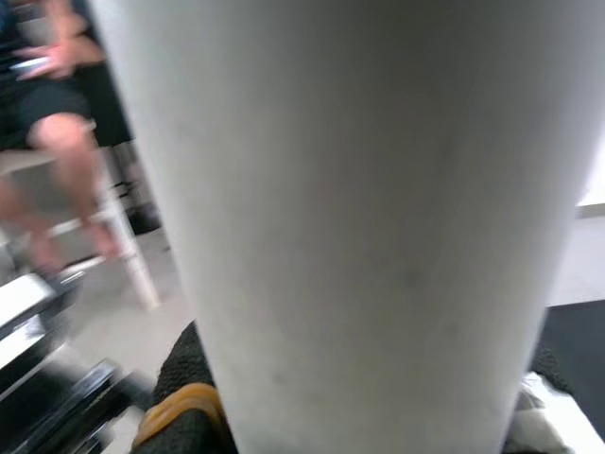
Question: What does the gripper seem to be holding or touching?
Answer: A smooth, pale grey tapered object

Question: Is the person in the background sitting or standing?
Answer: Sitting

Question: How far away from the viewer does the spot at (539, 438) sit (mm)? Digits only.
Answer: 60

Question: What is the Euclidean distance between the white leg located at (359, 218) and the spot at (155, 421) (mm)? Digits only.
Answer: 51

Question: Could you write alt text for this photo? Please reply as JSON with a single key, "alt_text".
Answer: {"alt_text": "Close-up of a smooth pale grey tapered object filling the middle of the view, with a blurry seated person in the background at left."}

Question: What's the z-distance of the white leg located at (359, 218) from the camera (mm)? Digits only.
Answer: 44

